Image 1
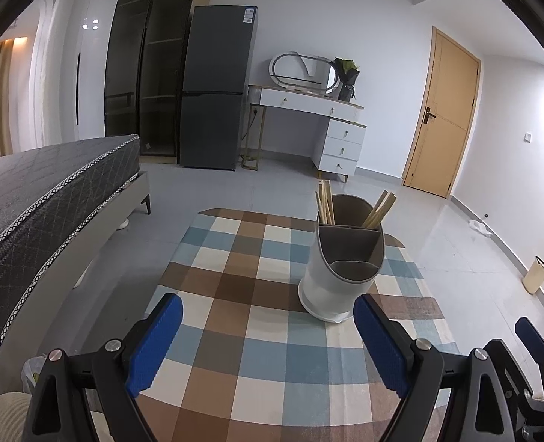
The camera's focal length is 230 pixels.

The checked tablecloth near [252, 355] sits 0.9 feet from the camera.
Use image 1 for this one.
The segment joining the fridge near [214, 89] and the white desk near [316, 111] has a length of 2.6 feet.
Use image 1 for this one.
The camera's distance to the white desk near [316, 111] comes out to 5.4 feet.
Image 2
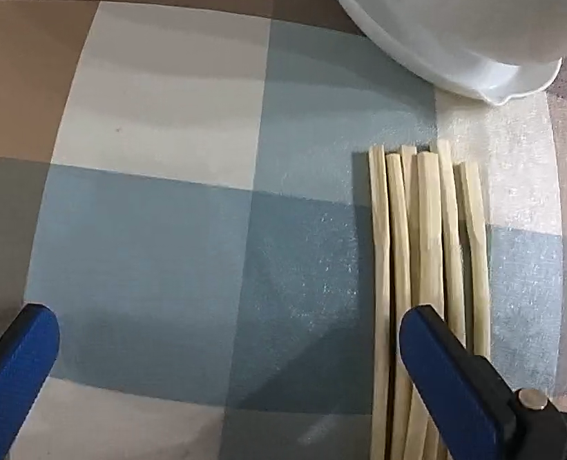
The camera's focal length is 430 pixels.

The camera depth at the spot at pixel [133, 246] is 0.4 feet.
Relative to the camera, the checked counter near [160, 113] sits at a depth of 0.4 feet.
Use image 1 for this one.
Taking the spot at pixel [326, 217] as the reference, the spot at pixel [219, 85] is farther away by 3.7 feet.
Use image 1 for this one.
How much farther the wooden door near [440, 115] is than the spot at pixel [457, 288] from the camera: 3.4 feet.
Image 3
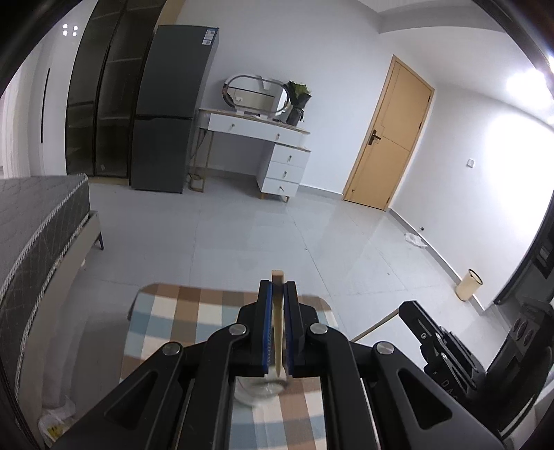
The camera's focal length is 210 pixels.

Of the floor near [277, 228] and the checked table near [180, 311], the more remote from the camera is the floor.
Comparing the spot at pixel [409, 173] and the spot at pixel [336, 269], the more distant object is the spot at pixel [409, 173].
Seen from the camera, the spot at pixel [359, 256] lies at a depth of 5.5 feet.
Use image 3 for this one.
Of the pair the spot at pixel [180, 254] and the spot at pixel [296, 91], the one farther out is the spot at pixel [296, 91].
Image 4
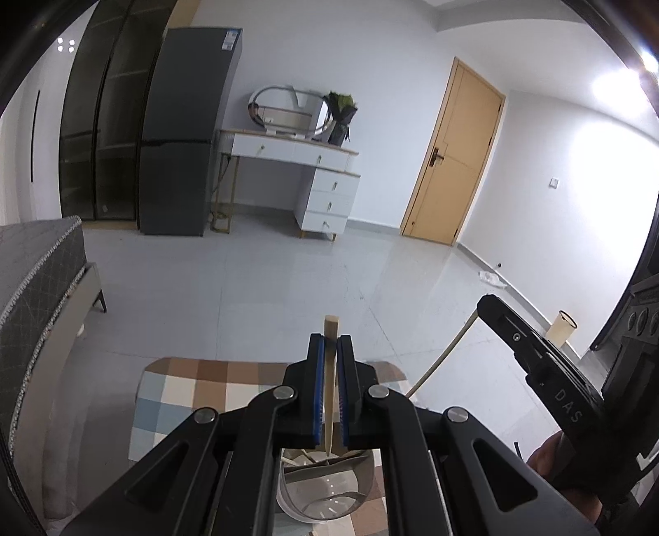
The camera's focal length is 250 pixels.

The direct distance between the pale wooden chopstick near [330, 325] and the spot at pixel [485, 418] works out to 3.9 feet.
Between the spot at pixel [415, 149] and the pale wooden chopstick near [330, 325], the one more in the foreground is the pale wooden chopstick near [330, 325].
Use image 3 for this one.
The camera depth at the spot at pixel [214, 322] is 1.6 feet.
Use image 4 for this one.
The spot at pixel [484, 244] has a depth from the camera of 8.5 feet.
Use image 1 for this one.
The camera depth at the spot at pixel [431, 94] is 6.2 feet.
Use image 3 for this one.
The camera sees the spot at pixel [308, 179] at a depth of 8.1 feet.
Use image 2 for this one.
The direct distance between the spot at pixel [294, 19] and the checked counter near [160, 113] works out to 0.2 feet.
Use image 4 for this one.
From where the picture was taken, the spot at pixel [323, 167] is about 5.2 feet away.
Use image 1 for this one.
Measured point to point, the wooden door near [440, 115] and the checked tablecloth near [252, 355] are 10.0 feet apart.
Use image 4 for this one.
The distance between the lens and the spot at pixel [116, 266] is 3.4 feet.
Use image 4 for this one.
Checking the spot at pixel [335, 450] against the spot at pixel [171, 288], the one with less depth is the spot at pixel [335, 450].
